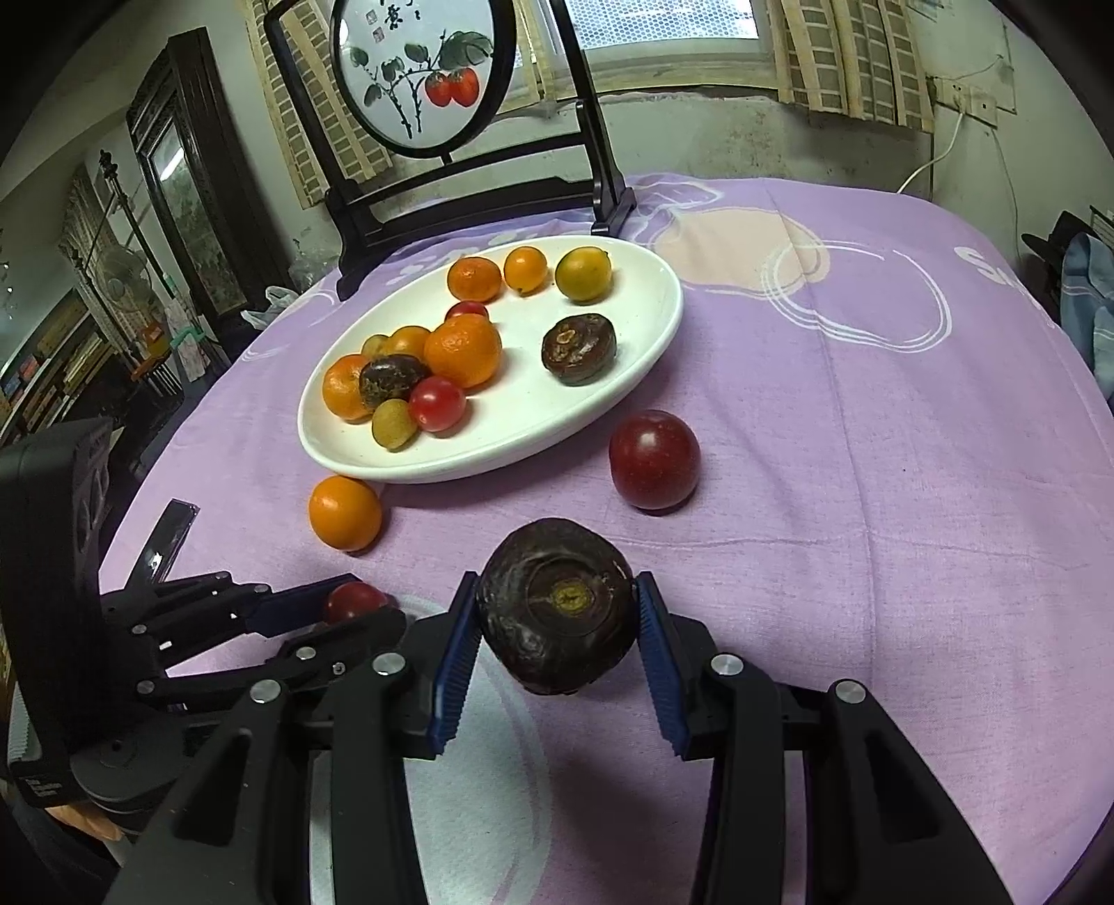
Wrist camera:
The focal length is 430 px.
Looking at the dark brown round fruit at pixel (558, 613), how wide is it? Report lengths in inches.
~1.7 in.
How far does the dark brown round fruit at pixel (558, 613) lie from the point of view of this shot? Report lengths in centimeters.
~10.2 cm.
